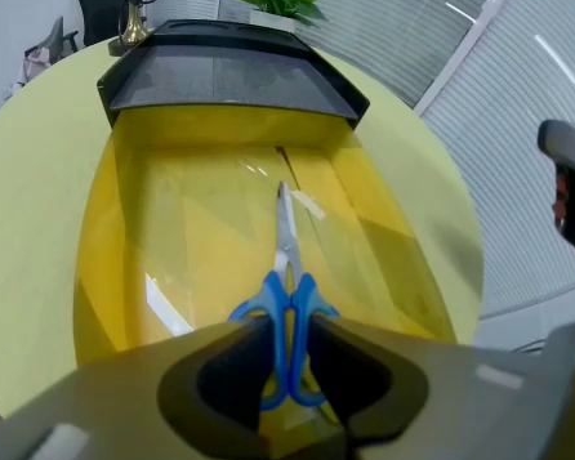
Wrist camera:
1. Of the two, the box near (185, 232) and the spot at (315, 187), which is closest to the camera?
the box near (185, 232)
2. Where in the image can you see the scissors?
(284, 230)
